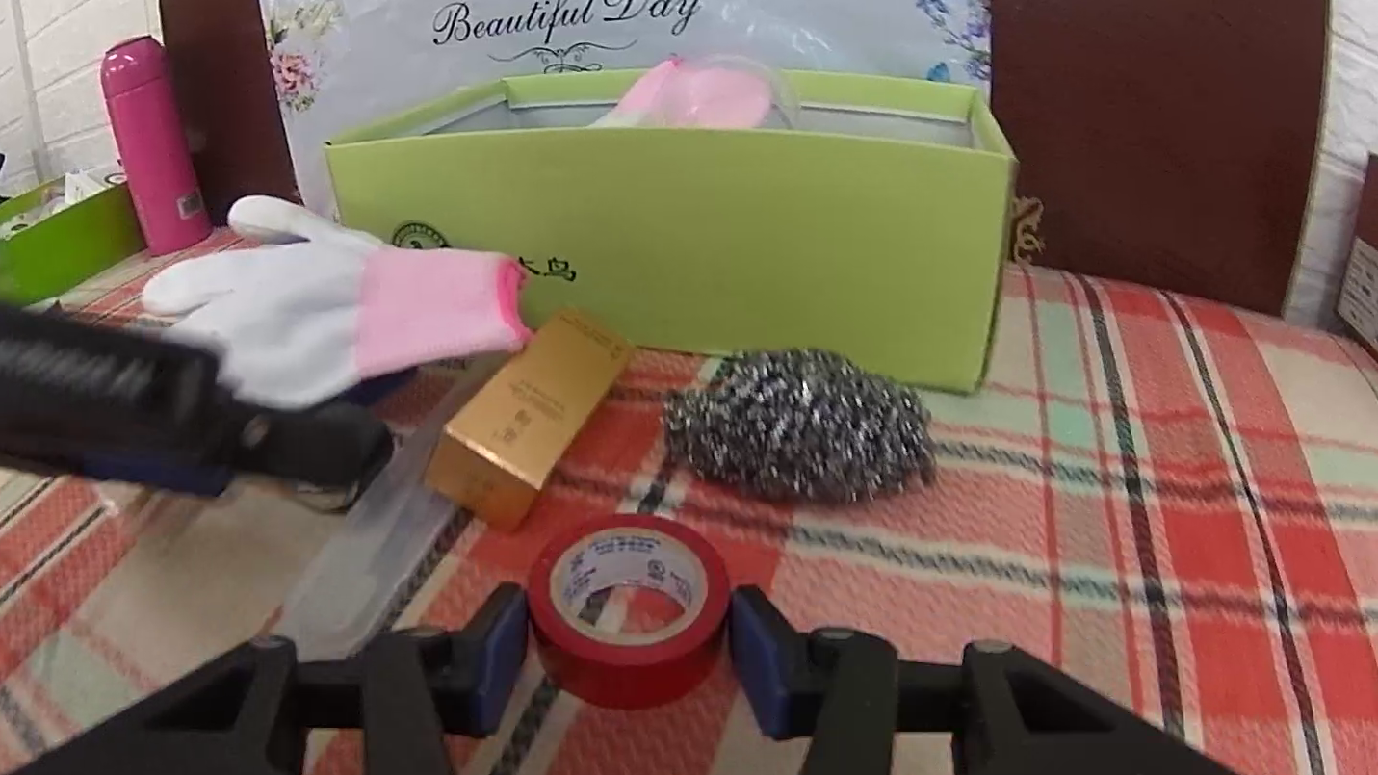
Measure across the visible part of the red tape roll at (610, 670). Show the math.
Physical size ≈ 3.9 cm
Edge pixels: (628, 514), (628, 708)
Apparent size = 708 - 514 = 194 px
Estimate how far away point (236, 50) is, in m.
0.459
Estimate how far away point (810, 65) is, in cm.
33.6
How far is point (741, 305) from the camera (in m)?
0.254
